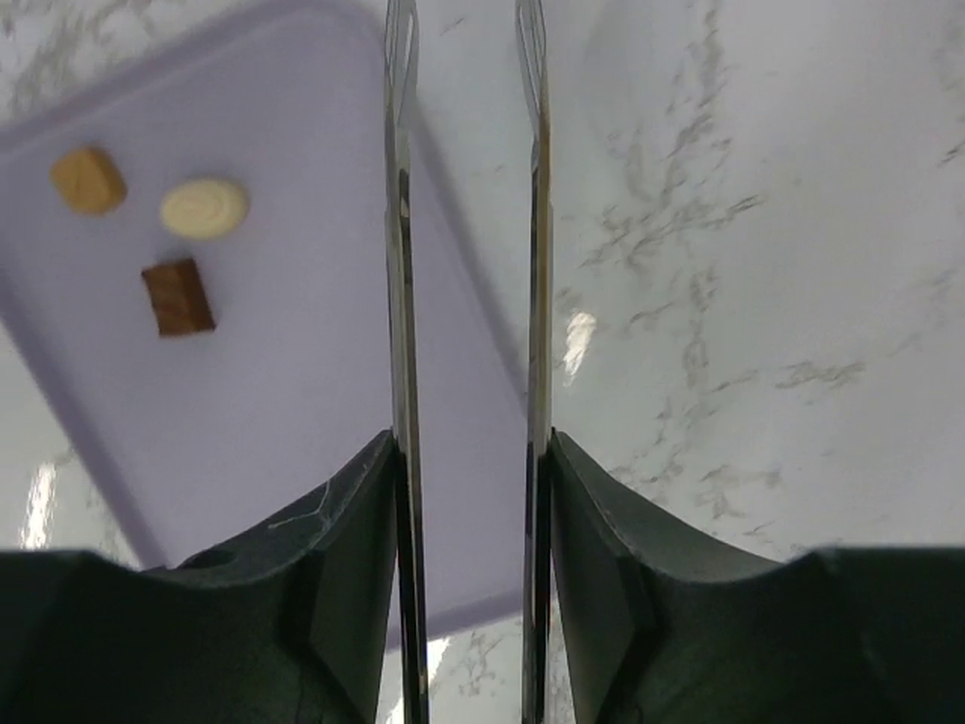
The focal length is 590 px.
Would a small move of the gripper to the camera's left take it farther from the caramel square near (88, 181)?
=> no
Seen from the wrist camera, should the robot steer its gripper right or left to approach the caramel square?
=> left
